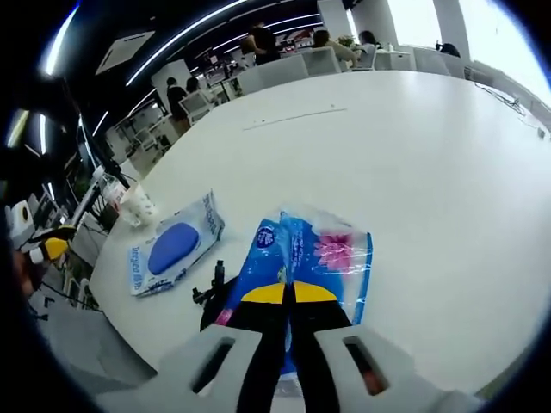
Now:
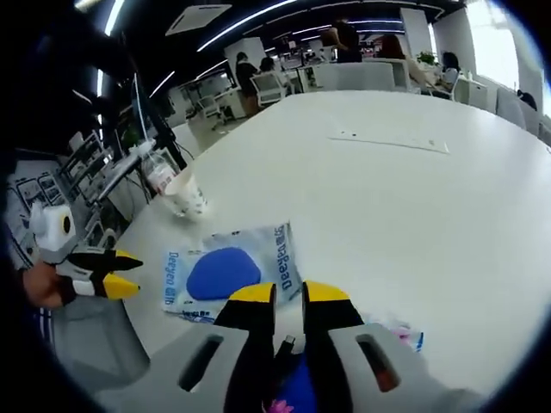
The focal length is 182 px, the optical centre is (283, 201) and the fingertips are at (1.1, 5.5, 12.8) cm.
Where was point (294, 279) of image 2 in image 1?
[217, 222]
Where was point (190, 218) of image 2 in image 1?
[144, 222]
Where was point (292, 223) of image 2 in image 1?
[214, 191]
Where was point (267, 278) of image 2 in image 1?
[202, 233]
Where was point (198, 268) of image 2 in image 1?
[154, 250]
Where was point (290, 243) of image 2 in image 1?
[213, 202]
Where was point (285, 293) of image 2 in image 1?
[214, 235]
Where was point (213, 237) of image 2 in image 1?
[161, 223]
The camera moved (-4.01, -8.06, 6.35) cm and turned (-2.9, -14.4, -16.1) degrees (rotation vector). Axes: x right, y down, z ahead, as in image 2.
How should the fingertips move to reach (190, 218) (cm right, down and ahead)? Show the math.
Match in image 1: (144, 222)
Lens distortion: too large to triangulate
Depth ≈ 31.0 cm
Right of the camera ≈ -17.5 cm
Down from the camera ≈ 3.1 cm
Offset = (right, down, depth) − fingertips = (-17.5, 3.1, 31.0) − (1.1, 5.5, 12.8) = (-18.6, -2.4, 18.2) cm
Between the fingers? no
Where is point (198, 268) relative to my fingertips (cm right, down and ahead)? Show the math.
Match in image 1: (154, 250)
Lens distortion: too large to triangulate
Depth ≈ 22.4 cm
Right of the camera ≈ -12.0 cm
Down from the camera ≈ 9.5 cm
Offset = (right, down, depth) − fingertips = (-12.0, 9.5, 22.4) − (1.1, 5.5, 12.8) = (-13.1, 4.0, 9.6) cm
Between the fingers? no
